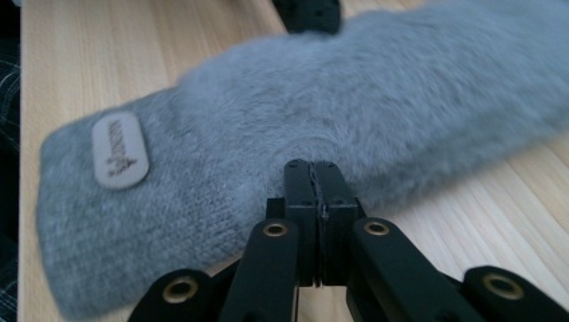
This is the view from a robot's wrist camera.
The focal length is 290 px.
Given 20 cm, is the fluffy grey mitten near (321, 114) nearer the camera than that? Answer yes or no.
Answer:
yes
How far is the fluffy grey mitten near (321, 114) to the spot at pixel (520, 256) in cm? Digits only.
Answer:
8
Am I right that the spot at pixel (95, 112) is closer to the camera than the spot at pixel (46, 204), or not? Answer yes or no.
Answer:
no
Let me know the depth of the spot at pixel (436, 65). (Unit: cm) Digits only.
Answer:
12
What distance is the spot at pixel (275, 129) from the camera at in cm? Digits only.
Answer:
12
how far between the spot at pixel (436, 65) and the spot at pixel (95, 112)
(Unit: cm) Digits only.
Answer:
17
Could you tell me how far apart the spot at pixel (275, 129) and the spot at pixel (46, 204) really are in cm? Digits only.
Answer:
10
